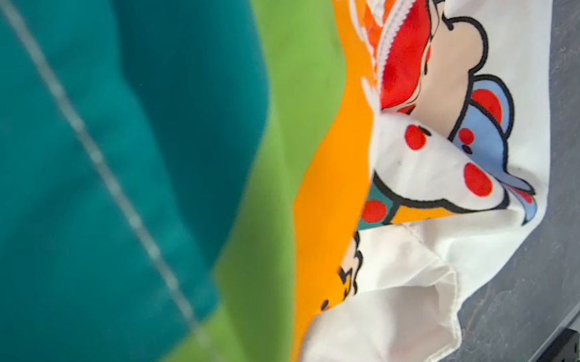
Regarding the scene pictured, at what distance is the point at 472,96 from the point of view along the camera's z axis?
0.821 ft

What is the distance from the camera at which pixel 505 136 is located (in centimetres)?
25.6

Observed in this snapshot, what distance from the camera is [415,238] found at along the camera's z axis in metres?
0.234

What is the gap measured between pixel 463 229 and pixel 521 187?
40 millimetres

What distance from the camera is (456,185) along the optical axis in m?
0.219

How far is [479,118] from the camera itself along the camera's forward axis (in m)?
0.252

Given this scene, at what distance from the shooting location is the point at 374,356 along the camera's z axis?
0.243 m

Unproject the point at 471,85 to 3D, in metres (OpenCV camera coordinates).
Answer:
(0.087, -0.045, 0.250)

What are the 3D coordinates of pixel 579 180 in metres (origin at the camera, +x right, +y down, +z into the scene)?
(0.268, 0.000, 0.503)

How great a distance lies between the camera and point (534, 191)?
258 mm

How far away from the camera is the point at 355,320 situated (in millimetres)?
240

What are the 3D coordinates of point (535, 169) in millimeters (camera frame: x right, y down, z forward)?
(121, -6, 262)

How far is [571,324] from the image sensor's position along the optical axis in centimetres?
54.0
